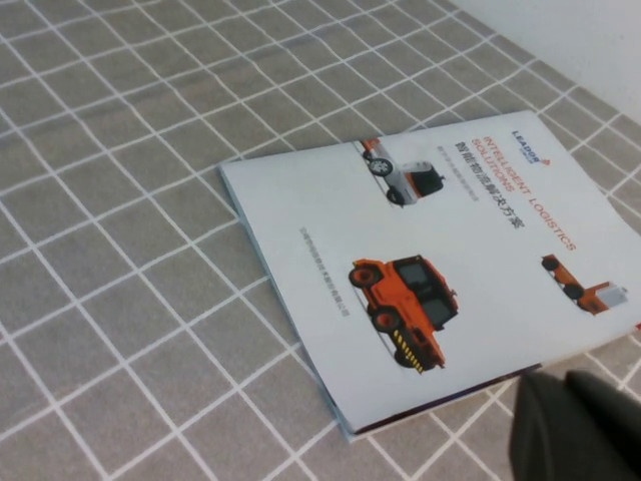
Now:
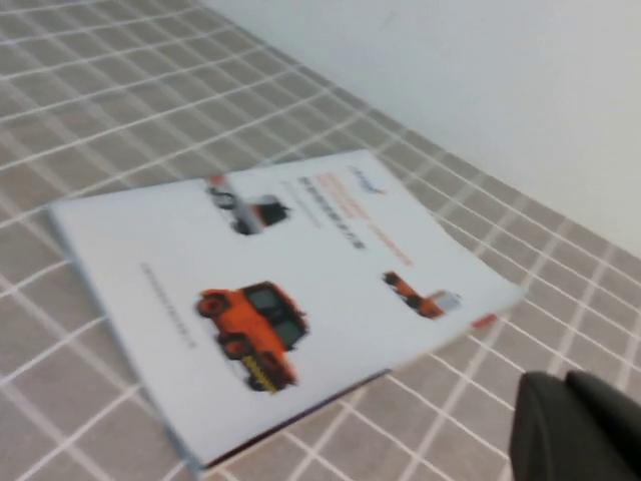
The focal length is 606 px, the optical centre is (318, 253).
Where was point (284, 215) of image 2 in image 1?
[440, 186]
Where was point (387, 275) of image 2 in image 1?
[545, 258]
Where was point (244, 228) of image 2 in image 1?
[398, 198]
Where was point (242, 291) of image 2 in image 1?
[393, 263]
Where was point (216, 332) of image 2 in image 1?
[367, 302]
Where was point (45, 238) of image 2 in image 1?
[219, 196]
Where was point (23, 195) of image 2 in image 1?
[203, 152]
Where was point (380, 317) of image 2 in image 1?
[530, 304]
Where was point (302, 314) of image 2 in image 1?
[453, 293]
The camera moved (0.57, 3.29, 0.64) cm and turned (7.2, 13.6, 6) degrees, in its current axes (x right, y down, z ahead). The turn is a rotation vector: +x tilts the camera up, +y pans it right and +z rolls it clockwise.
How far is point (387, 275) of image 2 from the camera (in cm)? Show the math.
Match in image 1: (545, 258)
Lens distortion: small
With the camera's turn undone = (545, 258) rotated by (-7.2, -13.6, -6) degrees = (396, 317)
Disparity in y = 317 − 275 = 42 px
Pixels from centre = 317 − 253 = 64 px
Depth = (focal length × move down − pixels from centre × move ahead) / disparity = (606 × 3.29 − 64 × 0.64) / 42 = (1993.74 − 40.96) / 42 = 1952.78 / 42 = 46.5 cm
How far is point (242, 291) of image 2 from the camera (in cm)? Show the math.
Match in image 1: (393, 263)
Lens distortion: small
With the camera's turn undone = (393, 263) rotated by (-7.2, -13.6, -6) degrees = (253, 339)
Disparity in y = 339 − 291 = 48 px
Pixels from centre = 339 − 253 = 86 px
Depth = (focal length × move down − pixels from centre × move ahead) / disparity = (606 × 3.29 − 86 × 0.64) / 48 = (1993.74 − 55.04) / 48 = 1938.7 / 48 = 40.4 cm
